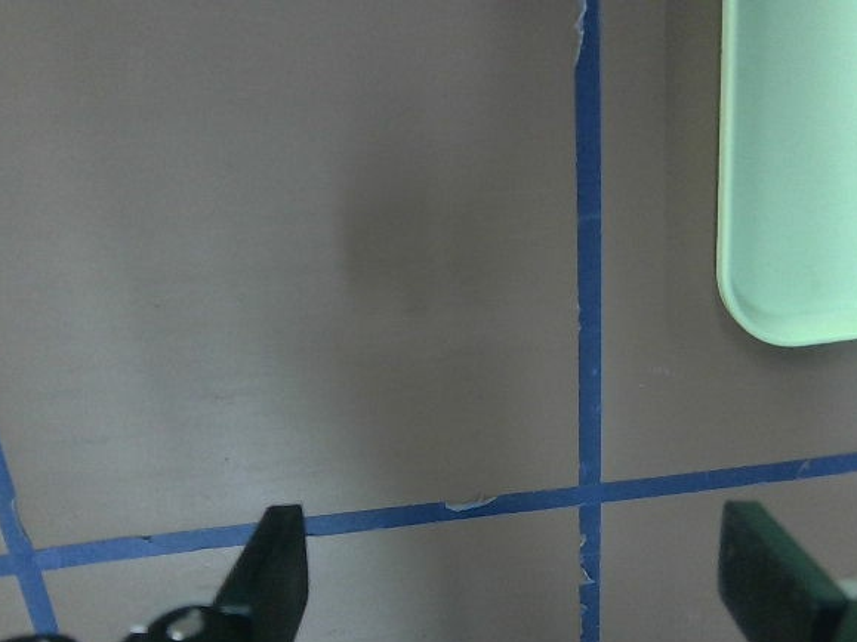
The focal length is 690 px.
the mint-green tray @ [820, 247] in-plane gripper correction (inches; positive means right and down): 5.2, -2.2
the mint-green tray ahead of fingertips along the gripper's pointing direction (inches): 5.5
